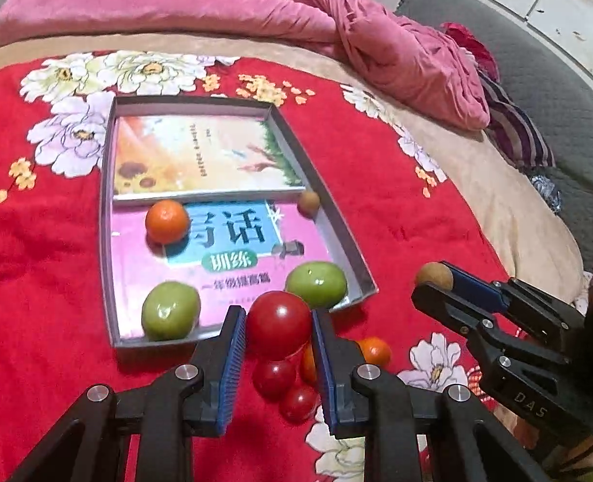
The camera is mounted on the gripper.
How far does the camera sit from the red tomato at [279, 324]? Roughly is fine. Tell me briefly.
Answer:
Somewhere near 0.11 m.
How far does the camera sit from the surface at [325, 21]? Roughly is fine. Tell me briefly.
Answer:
Somewhere near 0.67 m.
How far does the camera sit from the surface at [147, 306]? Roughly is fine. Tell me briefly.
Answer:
Somewhere near 0.17 m.
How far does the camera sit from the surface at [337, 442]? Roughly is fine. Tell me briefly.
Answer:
Somewhere near 0.20 m.
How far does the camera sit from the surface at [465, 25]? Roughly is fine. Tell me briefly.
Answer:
Somewhere near 1.22 m.
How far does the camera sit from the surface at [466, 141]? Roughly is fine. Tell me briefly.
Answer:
Somewhere near 0.76 m.
